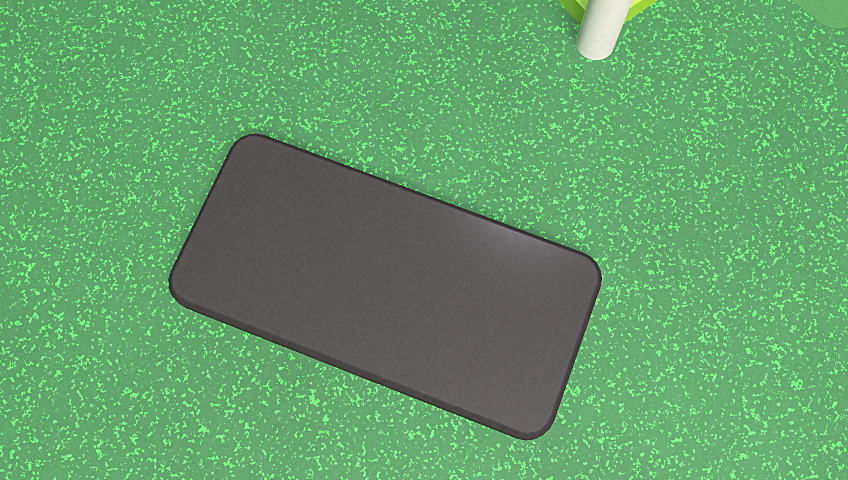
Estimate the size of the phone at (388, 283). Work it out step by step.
Real span: about 14.3 cm
Edges: (200, 211), (576, 355)
Span in pixels = sqrt((576 - 200)^2 + (355 - 211)^2) = 403 px
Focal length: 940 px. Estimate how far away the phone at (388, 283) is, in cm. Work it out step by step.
Distance = focal length * real span / span in pixels = 940 * 14.3 / 403 = 33.4 cm
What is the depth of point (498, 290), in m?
0.330
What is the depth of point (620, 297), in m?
0.337
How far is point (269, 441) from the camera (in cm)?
32.3
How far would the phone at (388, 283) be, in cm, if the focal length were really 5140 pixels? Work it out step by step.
Distance = focal length * real span / span in pixels = 5140 * 14.3 / 403 = 182.4 cm
